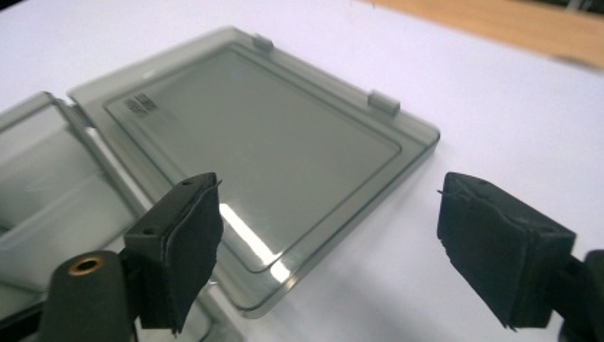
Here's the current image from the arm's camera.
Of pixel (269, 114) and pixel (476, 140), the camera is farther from pixel (269, 114).
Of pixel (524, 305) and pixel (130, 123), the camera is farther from pixel (130, 123).
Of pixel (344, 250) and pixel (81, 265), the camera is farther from pixel (344, 250).
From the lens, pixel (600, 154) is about 16.1 centimetres away.
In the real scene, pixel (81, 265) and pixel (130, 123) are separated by 19.4 centimetres, point to point.
